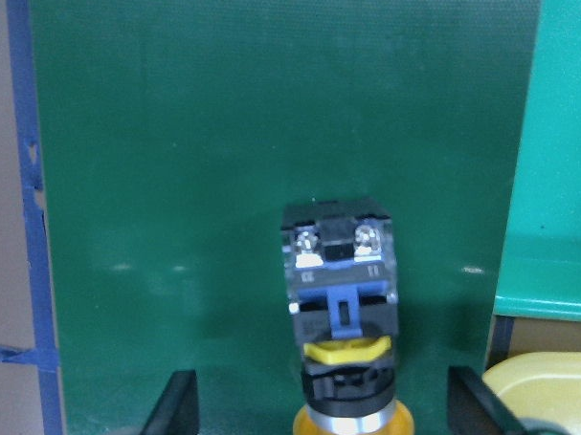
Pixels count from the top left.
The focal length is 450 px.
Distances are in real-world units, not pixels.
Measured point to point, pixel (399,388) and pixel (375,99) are 10 centimeters apart.
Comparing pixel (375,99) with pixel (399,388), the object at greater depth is pixel (399,388).
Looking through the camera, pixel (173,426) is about 12 centimeters away.
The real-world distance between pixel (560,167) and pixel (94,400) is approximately 22 centimeters.
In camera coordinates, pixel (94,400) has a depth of 16 centimeters.
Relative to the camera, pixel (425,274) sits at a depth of 15 centimeters.
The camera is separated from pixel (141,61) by 13 centimeters.
